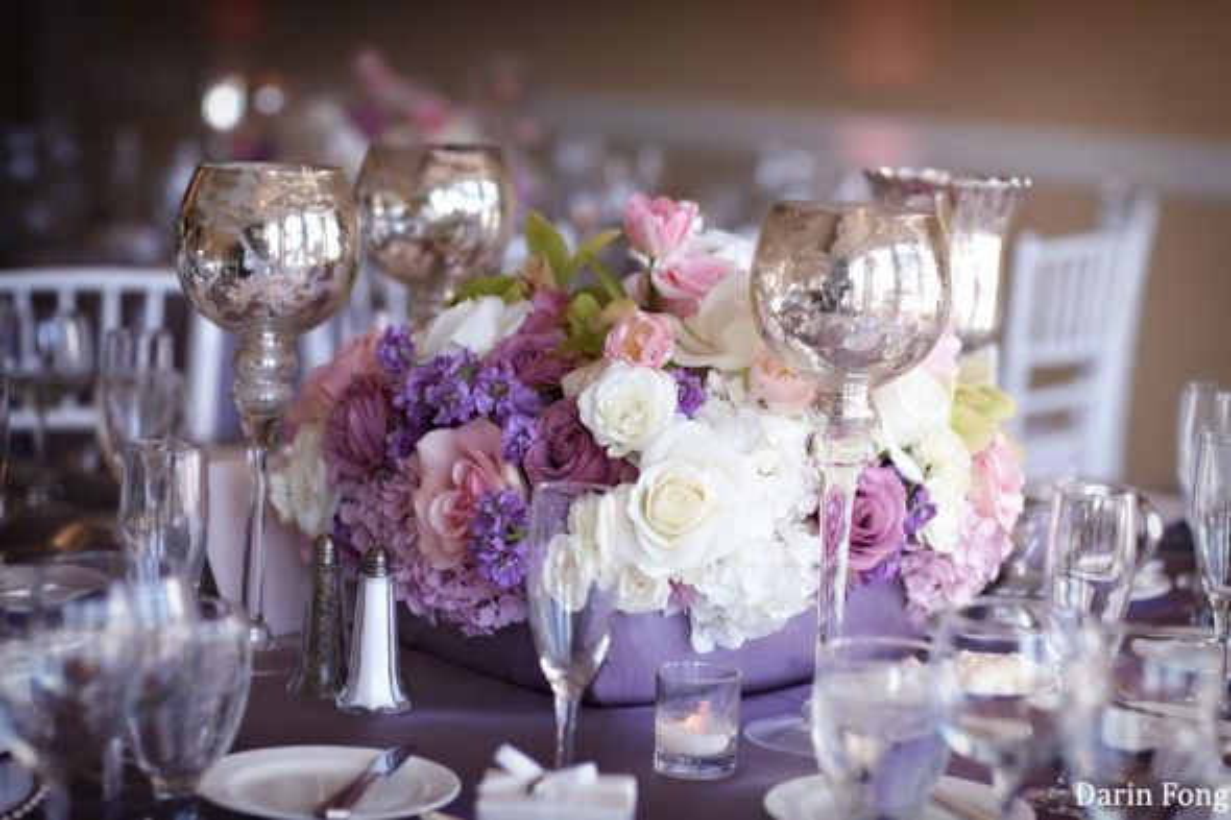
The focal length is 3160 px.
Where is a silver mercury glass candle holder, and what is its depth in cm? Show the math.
Location: (263, 297)
Endpoints: (259, 668), (268, 163)
Size in pixels = sqrt((268 - 259)^2 + (668 - 163)^2) = 505 px
True size ≈ 36.3 cm
Depth = focal length * true size / size in pixels = 3160 * 36.3 / 505 = 227.1 cm
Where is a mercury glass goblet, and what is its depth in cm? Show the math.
Location: (848, 349)
Endpoints: (802, 750), (860, 203)
Size in pixels = sqrt((860 - 802)^2 + (750 - 203)^2) = 550 px
True size ≈ 36.6 cm
Depth = focal length * true size / size in pixels = 3160 * 36.6 / 550 = 210.3 cm
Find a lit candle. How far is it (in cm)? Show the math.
Location: (693, 733)
Endpoints: (654, 735), (733, 733)
Size in pixels = sqrt((733 - 654)^2 + (735 - 733)^2) = 79 px
True size ≈ 5.1 cm
Depth = focal length * true size / size in pixels = 3160 * 5.1 / 79 = 204.0 cm
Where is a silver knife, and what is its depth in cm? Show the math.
Location: (364, 783)
Endpoints: (318, 816), (412, 743)
Size in pixels = sqrt((412 - 318)^2 + (816 - 743)^2) = 119 px
True size ≈ 7.2 cm
Depth = focal length * true size / size in pixels = 3160 * 7.2 / 119 = 191.2 cm
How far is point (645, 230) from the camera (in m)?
2.290
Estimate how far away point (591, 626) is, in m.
1.916
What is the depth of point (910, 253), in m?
2.103
